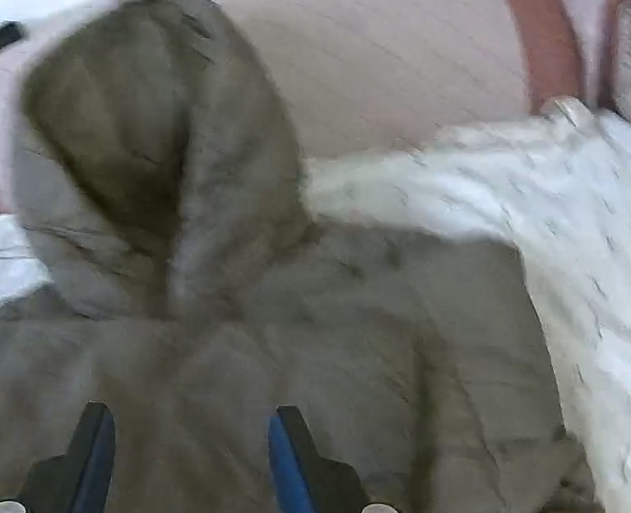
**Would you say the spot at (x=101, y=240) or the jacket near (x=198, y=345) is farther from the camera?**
The spot at (x=101, y=240) is further away.

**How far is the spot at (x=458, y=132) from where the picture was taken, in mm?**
It's about 529 millimetres away.

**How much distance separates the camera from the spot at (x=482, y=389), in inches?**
I'd say 10.5 inches.

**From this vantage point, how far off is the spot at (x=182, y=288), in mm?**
It's 385 millimetres away.

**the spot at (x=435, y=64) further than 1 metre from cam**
No.

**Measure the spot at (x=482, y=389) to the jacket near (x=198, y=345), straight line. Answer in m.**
Best guess: 0.168 metres.

